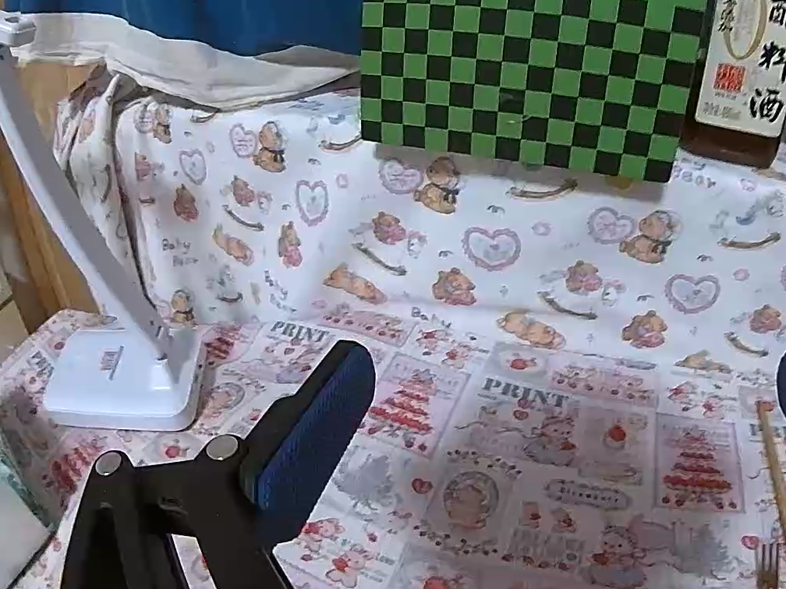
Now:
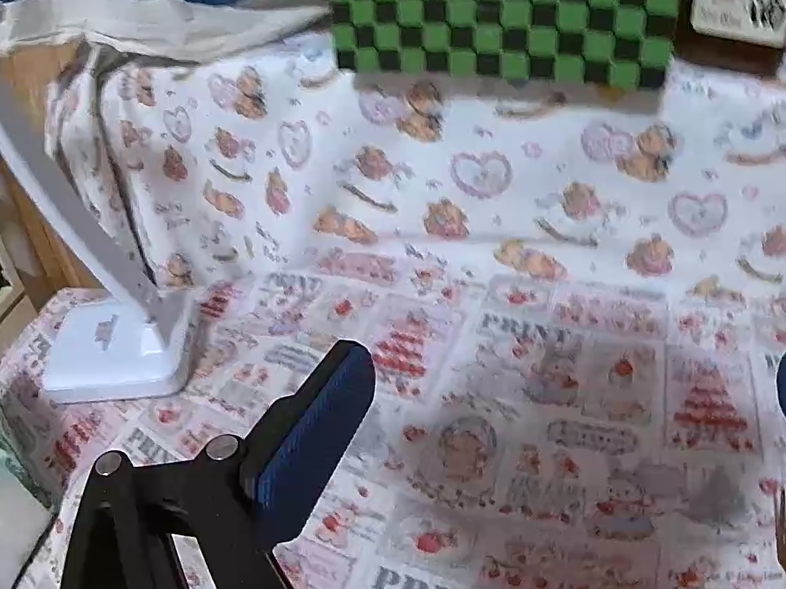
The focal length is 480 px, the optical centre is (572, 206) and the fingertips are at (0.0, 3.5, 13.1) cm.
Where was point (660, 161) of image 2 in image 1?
[660, 244]
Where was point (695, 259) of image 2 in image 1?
[687, 334]
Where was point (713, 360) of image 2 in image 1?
[701, 427]
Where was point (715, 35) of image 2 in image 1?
[716, 125]
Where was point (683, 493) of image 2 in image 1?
[672, 547]
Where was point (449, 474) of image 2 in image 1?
[454, 524]
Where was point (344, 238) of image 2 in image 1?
[353, 296]
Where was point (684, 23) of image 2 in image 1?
[689, 117]
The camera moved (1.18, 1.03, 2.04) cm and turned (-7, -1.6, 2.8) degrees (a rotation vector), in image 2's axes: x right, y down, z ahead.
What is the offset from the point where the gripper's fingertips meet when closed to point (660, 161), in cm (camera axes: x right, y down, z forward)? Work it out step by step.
Same point in image 1: (660, 244)
Lens distortion: small
Corrected for the turn = (660, 244) rotated by (7, 1.6, -2.8) degrees = (674, 181)
Parallax in y = 181 - 161 = 20 px
Pixels from centre = 181 - 206 = -25 px
Depth = (focal length · move down - pixels from centre · move ahead) / parallax = (480 · 1.03 - (-25) · 2.04) / 20 = (494.4 - (-51)) / 20 = 545.4 / 20 = 27.3 cm
Right of the camera = (x - centre x) · depth / focal length = (660 - 572) · 27.3 / 480 = 5.0 cm
Down from the camera = (y - centre y) · depth / focal length = (161 - 206) · 27.3 / 480 = -2.6 cm
From the fingertips = (right, down, depth) - fingertips = (5.0, -2.6, 27.3) - (0.0, 3.5, 13.1) = (5.0, -6.1, 14.2) cm
Would closing now pinch that exact spot? no
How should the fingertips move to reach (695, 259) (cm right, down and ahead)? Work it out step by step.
Same point in image 1: (687, 334)
Lens distortion: small
Corrected for the turn = (687, 334) rotated by (7, 1.6, -2.8) degrees = (703, 268)
Parallax in y = 268 - 259 = 9 px, too small to triangulate
Depth by eye ≈ 30.4 cm
Right of the camera ≈ 8.1 cm
Down from the camera ≈ 3.4 cm
From the fingertips = (right, down, depth) - fingertips = (8.1, 3.4, 30.4) - (0.0, 3.5, 13.1) = (8.1, -0.1, 17.3) cm
Would closing now pinch that exact spot? no
